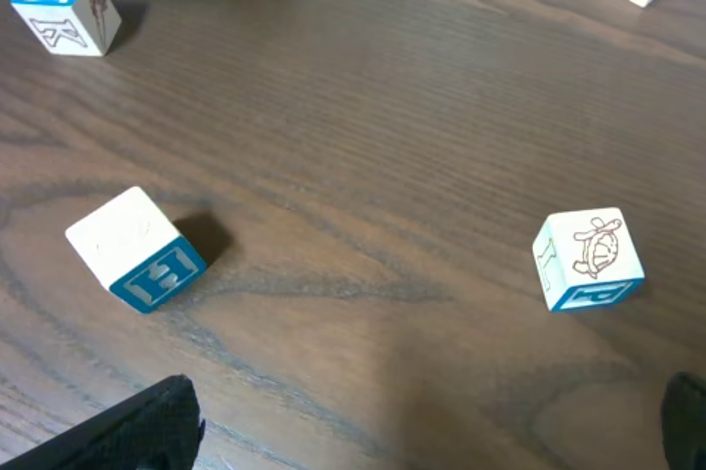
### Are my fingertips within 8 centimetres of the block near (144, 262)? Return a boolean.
false

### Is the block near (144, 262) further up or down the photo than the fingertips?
up

